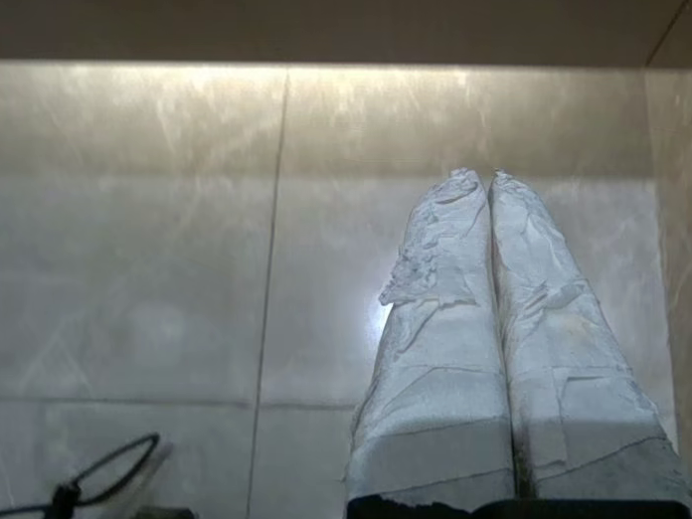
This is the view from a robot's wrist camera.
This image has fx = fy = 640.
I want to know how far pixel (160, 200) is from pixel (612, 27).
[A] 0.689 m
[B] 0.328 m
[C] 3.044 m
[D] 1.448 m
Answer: [A]
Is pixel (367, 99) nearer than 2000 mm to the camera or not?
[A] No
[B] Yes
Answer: [B]
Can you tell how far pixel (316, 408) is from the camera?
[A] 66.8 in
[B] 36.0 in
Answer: [B]
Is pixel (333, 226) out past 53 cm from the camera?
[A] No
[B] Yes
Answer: [B]
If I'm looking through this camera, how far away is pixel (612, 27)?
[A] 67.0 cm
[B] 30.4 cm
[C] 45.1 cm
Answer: [A]
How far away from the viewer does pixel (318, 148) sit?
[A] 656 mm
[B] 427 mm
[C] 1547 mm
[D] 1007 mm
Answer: [D]
